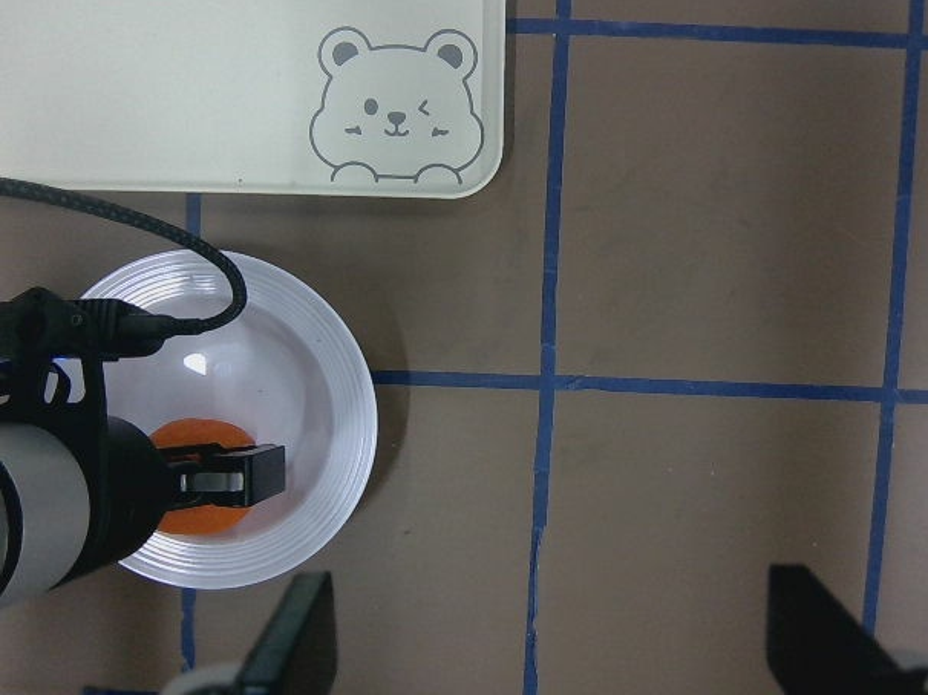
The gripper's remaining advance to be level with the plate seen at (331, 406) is 0.308 metres.
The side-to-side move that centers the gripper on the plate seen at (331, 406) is 0.120 metres left.
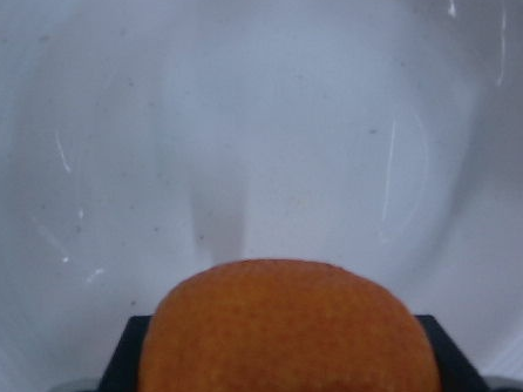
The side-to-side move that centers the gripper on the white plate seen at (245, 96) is 0.010 metres left.
